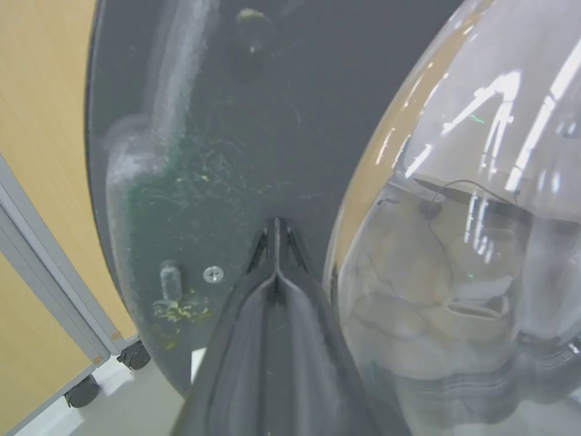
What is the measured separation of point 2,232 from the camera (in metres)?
0.37

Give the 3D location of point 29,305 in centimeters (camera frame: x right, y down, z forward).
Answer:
(-39.7, 13.4, 42.6)

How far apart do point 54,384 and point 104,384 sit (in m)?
0.10

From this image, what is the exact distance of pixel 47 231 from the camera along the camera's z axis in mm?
394

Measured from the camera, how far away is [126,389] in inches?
22.30

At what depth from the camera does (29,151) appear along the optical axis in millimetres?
360

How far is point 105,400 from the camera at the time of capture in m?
0.55

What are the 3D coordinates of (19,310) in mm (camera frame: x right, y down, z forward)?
(-410, 141, 422)

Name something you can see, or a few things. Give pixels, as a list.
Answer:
- glass bowl (505, 211)

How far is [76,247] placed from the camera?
42.0cm

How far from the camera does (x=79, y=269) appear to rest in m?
0.43

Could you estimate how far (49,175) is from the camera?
38.0cm
